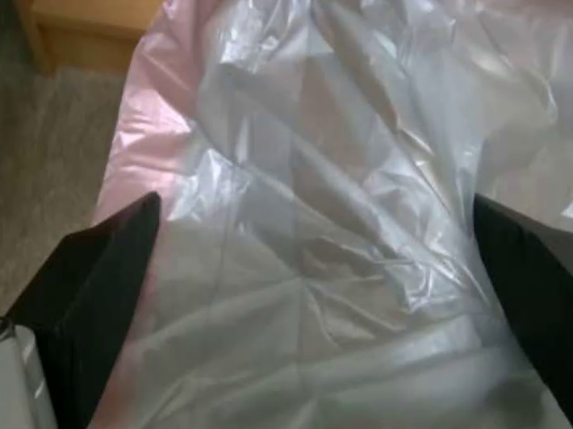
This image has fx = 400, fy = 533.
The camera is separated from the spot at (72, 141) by thirty-nine centimetres.
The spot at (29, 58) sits forty-one centimetres from the camera.
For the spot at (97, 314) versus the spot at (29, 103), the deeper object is the spot at (29, 103).
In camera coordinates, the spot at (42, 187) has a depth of thirty-seven centimetres.
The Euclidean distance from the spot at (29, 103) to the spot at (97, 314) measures thirty-nine centimetres.
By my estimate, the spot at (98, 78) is forty-two centimetres from the camera.
